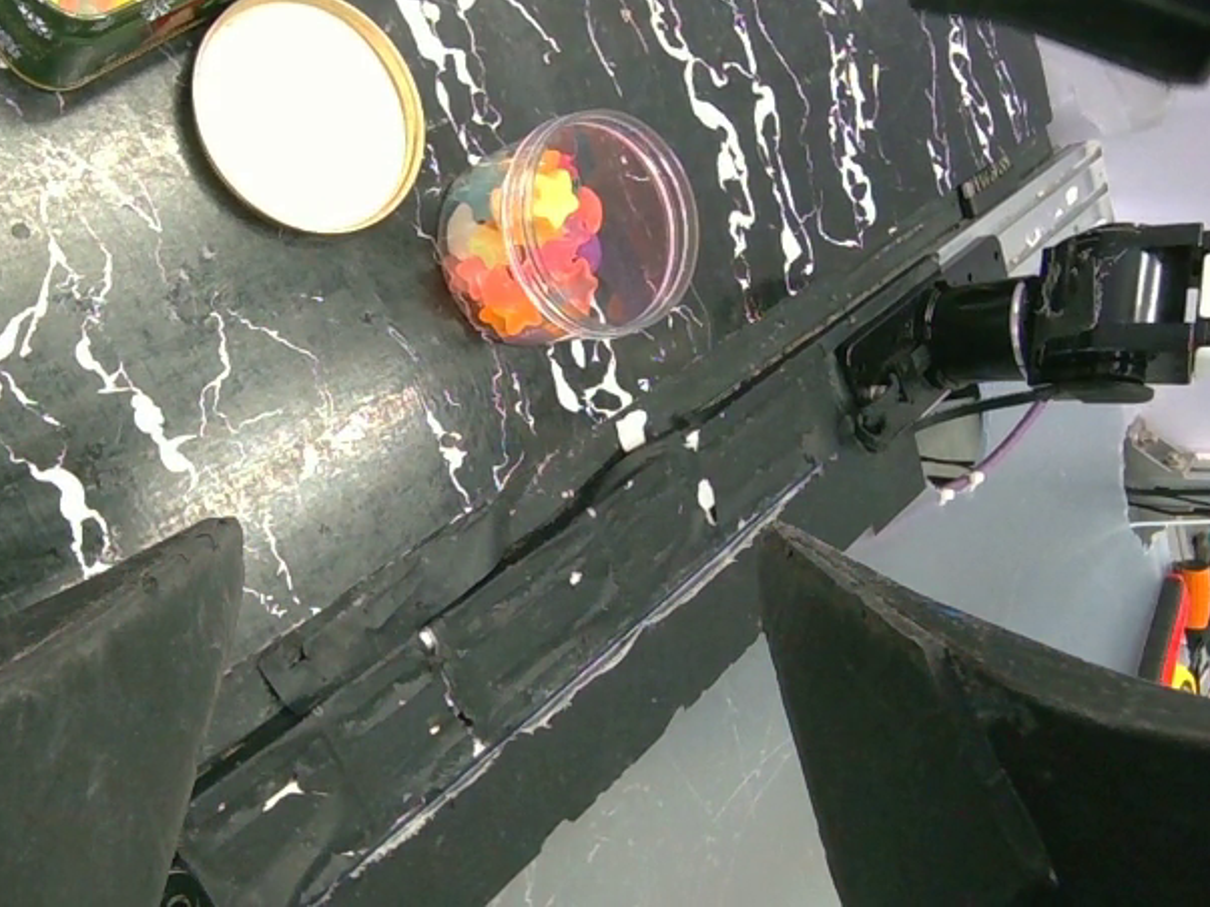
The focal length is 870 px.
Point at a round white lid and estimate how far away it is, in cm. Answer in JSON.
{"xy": [310, 119], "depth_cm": 31.0}
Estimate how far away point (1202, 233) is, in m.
0.41
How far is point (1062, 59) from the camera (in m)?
0.67
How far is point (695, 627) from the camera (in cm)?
42.9
